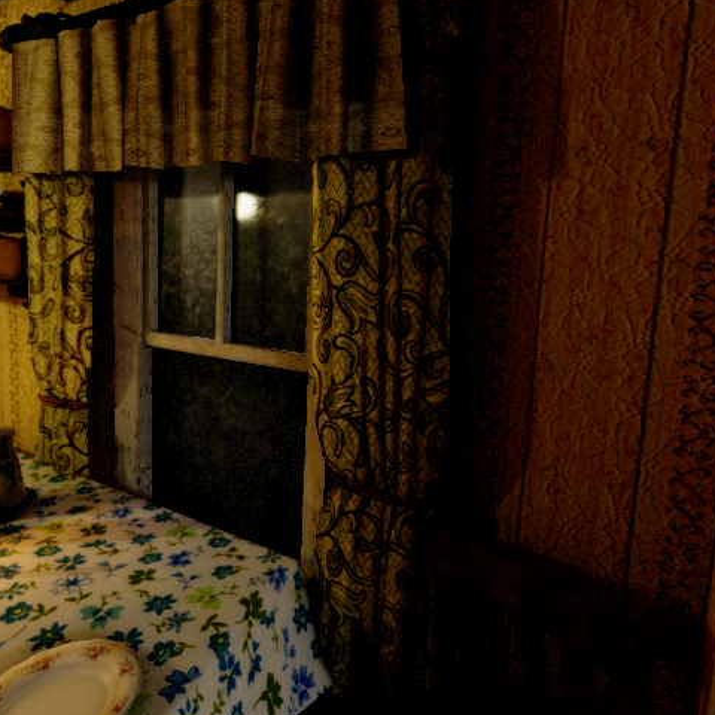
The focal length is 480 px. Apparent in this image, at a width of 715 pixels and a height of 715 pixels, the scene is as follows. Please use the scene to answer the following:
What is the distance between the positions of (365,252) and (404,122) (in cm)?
34

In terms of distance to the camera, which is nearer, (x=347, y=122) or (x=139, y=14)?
(x=347, y=122)

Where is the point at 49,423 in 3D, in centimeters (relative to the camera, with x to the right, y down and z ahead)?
(-129, 27, 218)

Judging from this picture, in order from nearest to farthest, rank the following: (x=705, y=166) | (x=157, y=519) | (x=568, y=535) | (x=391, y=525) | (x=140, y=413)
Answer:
(x=705, y=166) < (x=568, y=535) < (x=391, y=525) < (x=157, y=519) < (x=140, y=413)

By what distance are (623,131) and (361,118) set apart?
0.62 metres

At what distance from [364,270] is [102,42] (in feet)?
4.00

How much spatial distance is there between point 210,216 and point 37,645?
135 centimetres

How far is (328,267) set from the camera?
51.3 inches

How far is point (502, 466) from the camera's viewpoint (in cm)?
130

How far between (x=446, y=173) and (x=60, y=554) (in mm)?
1559

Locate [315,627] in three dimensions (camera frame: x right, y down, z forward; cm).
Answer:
(-12, 80, 149)

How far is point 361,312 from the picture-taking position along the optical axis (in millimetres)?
1288

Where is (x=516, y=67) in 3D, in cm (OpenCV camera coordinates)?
(41, -74, 113)

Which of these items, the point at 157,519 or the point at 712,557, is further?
the point at 157,519

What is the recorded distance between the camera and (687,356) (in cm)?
103

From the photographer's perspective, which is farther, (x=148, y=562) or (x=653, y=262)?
(x=148, y=562)

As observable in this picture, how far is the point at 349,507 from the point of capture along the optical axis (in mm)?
1394

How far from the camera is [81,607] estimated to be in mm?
1328

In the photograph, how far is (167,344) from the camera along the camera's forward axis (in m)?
1.98

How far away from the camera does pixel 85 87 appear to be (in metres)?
1.68

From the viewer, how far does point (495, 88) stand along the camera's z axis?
45.9 inches

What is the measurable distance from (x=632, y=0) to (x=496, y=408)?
103cm

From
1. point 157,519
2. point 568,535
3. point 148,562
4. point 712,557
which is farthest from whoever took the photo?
point 157,519
